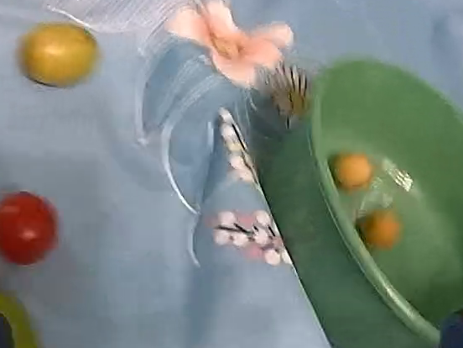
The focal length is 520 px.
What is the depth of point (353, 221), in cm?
35.0
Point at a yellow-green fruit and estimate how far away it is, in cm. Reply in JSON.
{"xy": [56, 55], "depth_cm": 26.3}
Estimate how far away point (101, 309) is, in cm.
23.0
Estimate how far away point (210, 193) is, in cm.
27.4
